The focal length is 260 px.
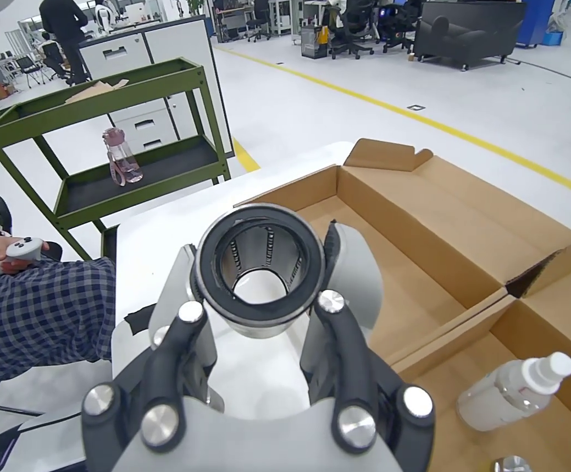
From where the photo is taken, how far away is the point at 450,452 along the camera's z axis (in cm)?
23.9

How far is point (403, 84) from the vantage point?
2.723 metres

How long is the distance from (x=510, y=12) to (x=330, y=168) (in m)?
3.835

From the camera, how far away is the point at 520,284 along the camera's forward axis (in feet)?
0.908

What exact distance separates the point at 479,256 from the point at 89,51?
77.39 inches

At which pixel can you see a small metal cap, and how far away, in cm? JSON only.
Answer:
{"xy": [513, 471], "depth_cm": 18.8}

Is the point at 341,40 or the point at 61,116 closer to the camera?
the point at 61,116

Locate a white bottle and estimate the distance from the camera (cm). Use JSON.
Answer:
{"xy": [509, 395], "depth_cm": 19.1}

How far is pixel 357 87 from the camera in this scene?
9.207 ft

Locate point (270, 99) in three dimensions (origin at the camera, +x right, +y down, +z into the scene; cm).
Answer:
(-17.7, -148.3, 282.7)

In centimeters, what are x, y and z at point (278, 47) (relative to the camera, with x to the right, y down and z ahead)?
(-13.4, -353.5, 484.5)

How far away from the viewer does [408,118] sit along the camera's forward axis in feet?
7.017

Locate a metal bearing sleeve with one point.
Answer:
(279, 301)

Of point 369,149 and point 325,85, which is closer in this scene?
point 369,149

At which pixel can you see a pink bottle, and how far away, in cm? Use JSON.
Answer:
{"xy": [122, 158], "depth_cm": 100.3}

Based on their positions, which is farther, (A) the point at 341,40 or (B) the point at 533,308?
(A) the point at 341,40

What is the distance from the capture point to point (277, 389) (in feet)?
0.989

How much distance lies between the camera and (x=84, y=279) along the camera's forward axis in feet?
1.450

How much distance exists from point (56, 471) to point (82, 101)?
896mm

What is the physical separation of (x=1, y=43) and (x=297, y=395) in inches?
300.23

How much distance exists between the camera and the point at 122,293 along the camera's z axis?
0.427 metres

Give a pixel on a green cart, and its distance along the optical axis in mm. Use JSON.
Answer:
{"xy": [91, 185], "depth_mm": 1066}
